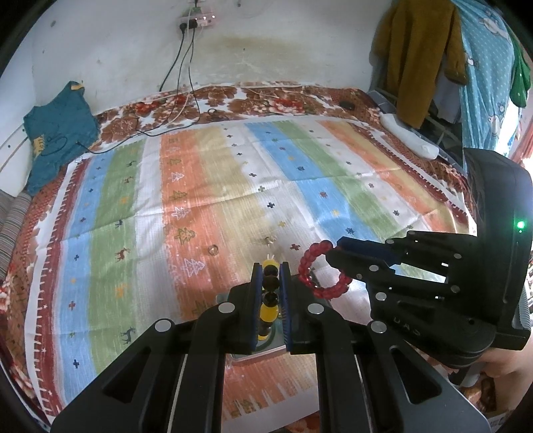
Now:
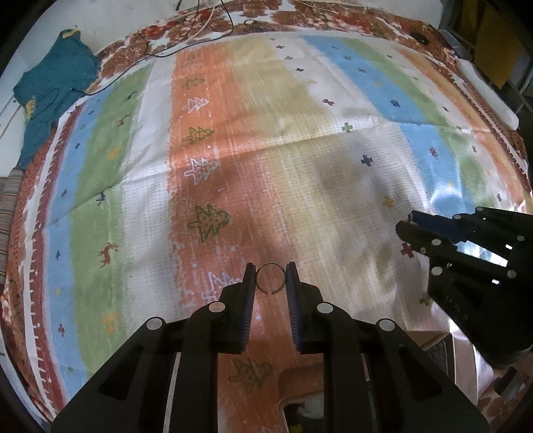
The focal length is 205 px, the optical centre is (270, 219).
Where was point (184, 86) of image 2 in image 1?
[168, 163]
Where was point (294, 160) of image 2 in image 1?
[229, 208]
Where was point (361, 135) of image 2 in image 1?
[269, 192]
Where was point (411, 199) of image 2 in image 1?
[298, 222]
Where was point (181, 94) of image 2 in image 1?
[167, 168]
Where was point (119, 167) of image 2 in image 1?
[130, 208]
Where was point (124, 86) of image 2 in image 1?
[124, 153]
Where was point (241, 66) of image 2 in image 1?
[204, 152]
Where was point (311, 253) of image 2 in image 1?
[236, 249]
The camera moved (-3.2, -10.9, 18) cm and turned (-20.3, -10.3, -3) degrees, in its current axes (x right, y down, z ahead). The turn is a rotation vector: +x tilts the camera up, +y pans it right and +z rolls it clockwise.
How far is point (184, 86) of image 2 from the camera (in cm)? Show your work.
In image 1: (168, 163)
Lens distortion: too large to triangulate
Depth ≈ 27.9 cm
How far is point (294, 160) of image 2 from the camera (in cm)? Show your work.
In image 1: (229, 208)
Lens distortion: small
Without the rotation = (229, 208) rotated by (20.3, 10.3, 3) degrees = (268, 130)
Disparity in y = 130 - 160 = -30 px
Pixels from centre = 130 - 219 = -89 px
Depth = (focal length · move down - pixels from centre · move ahead) / disparity = (205 · (-10.9) - (-89) · 18) / (-30) = (-2234.5 - (-1602)) / (-30) = -632.5 / (-30) = 21.1 cm
